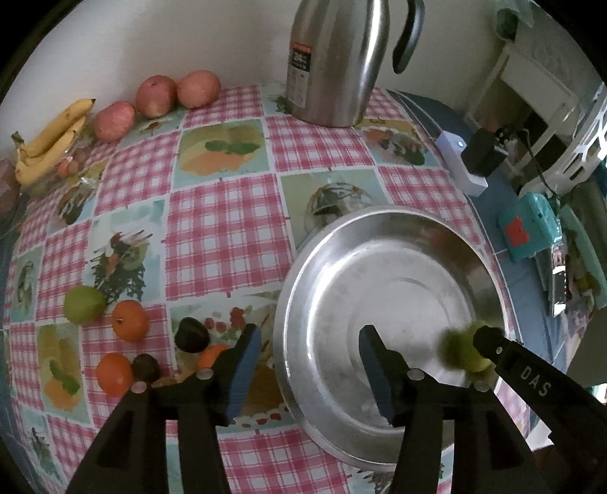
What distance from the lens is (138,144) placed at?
25.0cm

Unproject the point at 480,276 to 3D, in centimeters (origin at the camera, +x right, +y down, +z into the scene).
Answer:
(18.9, 1.0, 20.3)

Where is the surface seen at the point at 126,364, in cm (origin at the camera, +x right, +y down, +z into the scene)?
(-15.3, 8.2, 14.0)

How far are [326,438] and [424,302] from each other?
15.7cm

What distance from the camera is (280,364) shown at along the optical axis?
0.488ft

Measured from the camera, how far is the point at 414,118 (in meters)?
0.337

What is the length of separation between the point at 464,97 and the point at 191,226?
701 mm

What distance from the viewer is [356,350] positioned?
0.189 meters

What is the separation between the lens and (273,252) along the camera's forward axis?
0.213 metres

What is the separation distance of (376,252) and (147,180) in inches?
11.20

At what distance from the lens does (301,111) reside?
280 mm

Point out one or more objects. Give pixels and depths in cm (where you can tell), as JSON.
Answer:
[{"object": "steel jug", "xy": [334, 65]}, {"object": "bowl", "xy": [304, 274], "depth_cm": 17.6}, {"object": "green fruit", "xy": [84, 310]}]

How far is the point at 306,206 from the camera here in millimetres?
235

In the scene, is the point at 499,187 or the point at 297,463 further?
the point at 499,187

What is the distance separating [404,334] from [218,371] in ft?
0.576

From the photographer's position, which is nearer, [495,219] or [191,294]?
[191,294]

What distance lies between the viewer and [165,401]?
6.1cm

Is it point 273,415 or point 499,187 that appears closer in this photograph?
point 273,415
